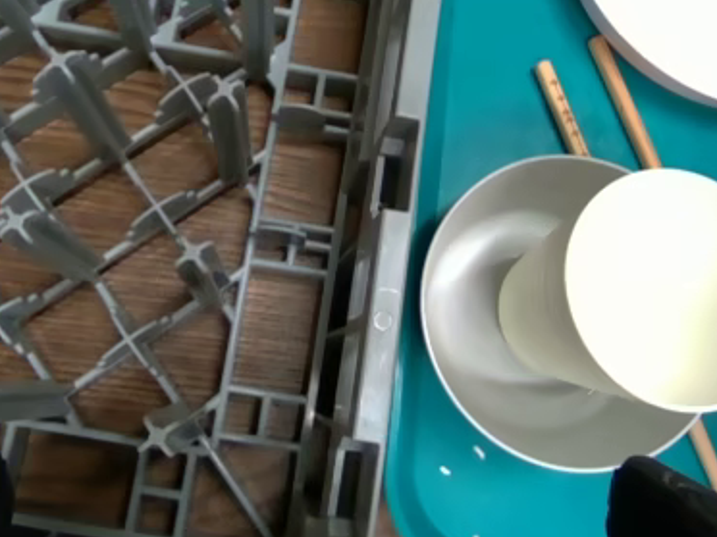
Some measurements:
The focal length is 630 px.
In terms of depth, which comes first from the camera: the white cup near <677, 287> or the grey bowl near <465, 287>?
white cup
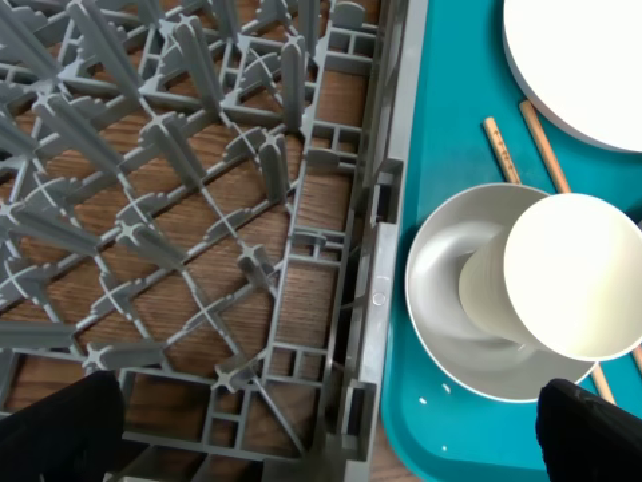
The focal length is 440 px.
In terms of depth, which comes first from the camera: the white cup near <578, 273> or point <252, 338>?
white cup near <578, 273>
